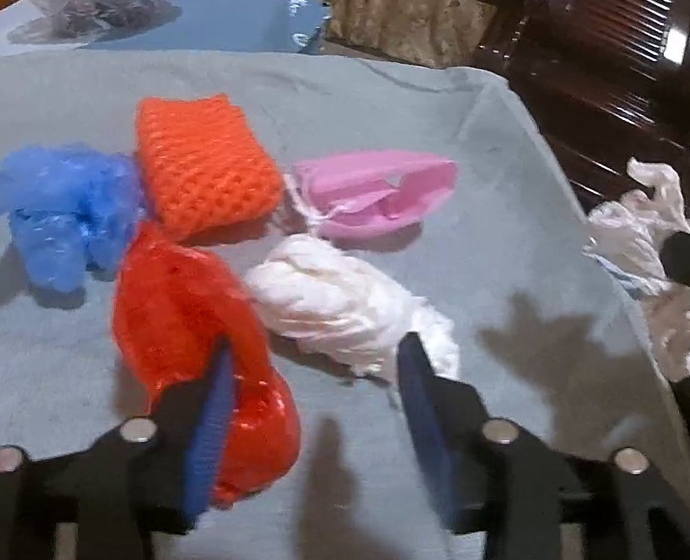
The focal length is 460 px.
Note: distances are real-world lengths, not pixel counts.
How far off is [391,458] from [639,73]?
5.610ft

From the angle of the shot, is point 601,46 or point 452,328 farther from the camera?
point 601,46

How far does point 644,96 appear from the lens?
4.160 ft

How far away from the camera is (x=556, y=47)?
1.377 meters

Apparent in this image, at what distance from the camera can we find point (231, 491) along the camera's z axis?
135mm

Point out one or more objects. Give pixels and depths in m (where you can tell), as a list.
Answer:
- blue sheet (242, 17): 0.554 m
- pink pouch (376, 195): 0.227 m
- orange foam net sleeve (205, 165)
- crumpled red plastic bag (198, 343)
- blue plastic bag (57, 210): 0.167 m

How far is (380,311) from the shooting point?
168mm

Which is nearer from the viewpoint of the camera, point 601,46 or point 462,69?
point 462,69

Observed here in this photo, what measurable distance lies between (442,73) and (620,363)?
12.30 inches

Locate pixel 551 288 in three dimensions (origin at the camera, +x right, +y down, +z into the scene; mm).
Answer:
(111, 7, 229)

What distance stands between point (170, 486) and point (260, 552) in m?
0.083

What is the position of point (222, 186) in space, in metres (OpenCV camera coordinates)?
(-0.057, -0.043, 0.205)

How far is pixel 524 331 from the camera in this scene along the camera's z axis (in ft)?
0.698

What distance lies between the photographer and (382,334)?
16.8cm

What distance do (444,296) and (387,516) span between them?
0.114 m

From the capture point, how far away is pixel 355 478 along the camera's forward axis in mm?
154

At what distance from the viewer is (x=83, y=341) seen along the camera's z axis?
172 millimetres

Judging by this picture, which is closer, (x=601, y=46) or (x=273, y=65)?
(x=273, y=65)
